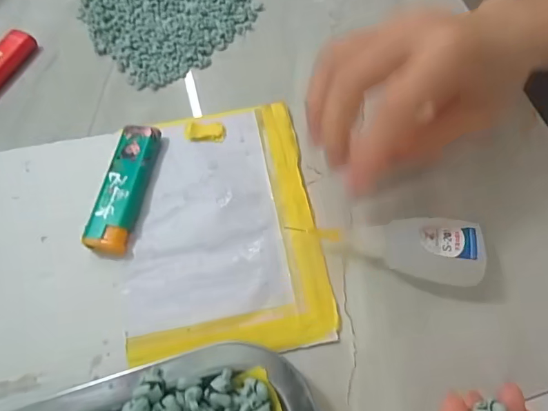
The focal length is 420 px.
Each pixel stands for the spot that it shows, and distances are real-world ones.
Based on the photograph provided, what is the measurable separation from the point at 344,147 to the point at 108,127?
161 millimetres

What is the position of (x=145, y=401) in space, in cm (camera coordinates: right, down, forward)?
(-5.4, 8.3, 17.8)

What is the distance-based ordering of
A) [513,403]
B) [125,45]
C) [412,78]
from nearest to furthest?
1. [513,403]
2. [412,78]
3. [125,45]

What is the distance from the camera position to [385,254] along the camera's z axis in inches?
8.63

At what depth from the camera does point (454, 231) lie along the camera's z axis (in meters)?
0.215

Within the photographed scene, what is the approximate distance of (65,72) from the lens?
30.2 centimetres

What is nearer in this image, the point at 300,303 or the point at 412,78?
the point at 412,78

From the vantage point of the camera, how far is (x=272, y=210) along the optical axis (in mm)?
244

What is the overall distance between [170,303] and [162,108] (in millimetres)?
136

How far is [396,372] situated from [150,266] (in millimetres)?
139

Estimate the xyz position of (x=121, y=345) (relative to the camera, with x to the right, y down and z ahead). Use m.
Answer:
(-0.076, 0.071, 0.214)

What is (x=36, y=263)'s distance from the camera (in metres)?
0.236

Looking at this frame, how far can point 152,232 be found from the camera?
239 mm

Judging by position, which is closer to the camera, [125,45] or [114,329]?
[114,329]

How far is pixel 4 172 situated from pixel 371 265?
226mm

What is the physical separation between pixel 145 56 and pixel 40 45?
0.079 meters

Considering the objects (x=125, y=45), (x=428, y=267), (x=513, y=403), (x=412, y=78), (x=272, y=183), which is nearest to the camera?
(x=513, y=403)

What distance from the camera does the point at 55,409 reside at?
0.616 ft

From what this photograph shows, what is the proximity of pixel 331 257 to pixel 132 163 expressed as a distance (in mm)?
126

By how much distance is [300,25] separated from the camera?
0.319 m

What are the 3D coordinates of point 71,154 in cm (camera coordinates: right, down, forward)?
(-12.4, -3.1, 26.9)

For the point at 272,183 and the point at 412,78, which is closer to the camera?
the point at 412,78

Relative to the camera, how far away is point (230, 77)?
0.301 meters
